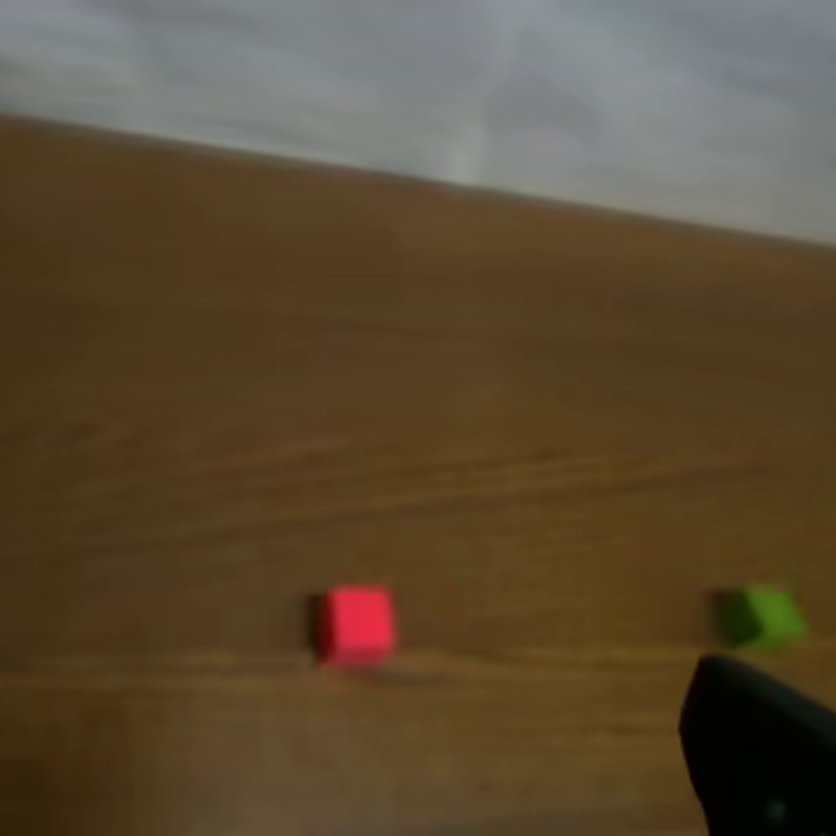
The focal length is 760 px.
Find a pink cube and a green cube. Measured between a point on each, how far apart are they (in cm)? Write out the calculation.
Pink cube: at (358, 625), depth ≈ 32.5 cm
Green cube: at (762, 614), depth ≈ 38.9 cm
Difference in the image plane ≈ 21.5 cm
Depth difference = 38.9 − 32.5 = 6.4 cm
Total distance = √(difference in the image plane² + depth difference²) = √(21.5² + 6.4²) = 22.4 cm
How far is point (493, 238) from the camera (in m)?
0.598
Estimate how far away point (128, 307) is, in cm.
45.3
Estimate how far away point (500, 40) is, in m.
0.534
